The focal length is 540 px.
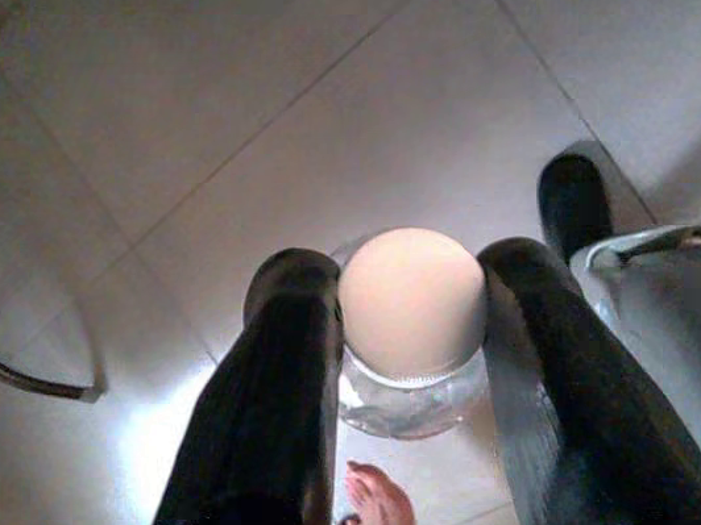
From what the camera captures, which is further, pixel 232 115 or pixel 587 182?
pixel 232 115

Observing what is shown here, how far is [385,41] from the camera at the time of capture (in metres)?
0.583

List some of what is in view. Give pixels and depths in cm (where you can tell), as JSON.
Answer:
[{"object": "clear jar", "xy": [413, 371]}, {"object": "pale round lid", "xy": [410, 299], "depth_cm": 8.7}, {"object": "tiled floor", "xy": [211, 100], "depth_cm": 64.9}]

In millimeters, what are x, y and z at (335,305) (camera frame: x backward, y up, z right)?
(-86, -7, -2)

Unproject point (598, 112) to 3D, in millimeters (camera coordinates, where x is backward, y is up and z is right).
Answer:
(-552, 159, 262)

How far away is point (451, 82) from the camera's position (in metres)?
0.578

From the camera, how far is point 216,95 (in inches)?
25.42

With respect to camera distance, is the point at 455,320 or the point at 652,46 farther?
the point at 652,46

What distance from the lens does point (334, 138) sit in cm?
62.4

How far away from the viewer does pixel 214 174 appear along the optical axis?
0.675 metres

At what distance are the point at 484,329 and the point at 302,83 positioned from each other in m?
0.575

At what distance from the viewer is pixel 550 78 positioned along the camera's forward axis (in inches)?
21.83

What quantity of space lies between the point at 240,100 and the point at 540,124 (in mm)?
347

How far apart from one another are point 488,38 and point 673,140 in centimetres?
22.1

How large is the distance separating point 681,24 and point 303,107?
40.4 centimetres

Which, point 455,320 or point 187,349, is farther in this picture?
point 187,349

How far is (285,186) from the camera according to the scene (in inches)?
25.78

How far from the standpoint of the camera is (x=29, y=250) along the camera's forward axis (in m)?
0.809
